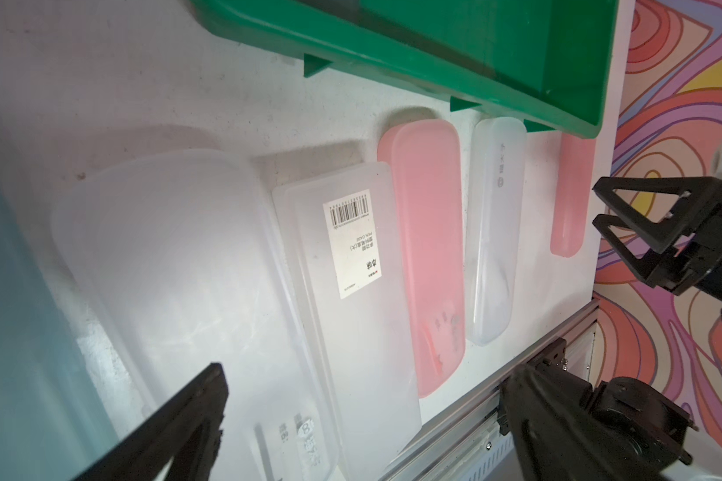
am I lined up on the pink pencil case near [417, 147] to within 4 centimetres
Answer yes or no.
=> no
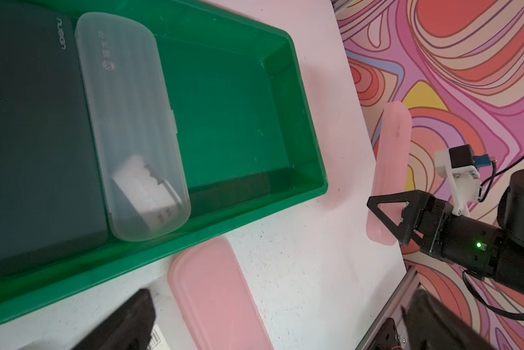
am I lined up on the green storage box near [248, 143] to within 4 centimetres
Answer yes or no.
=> no
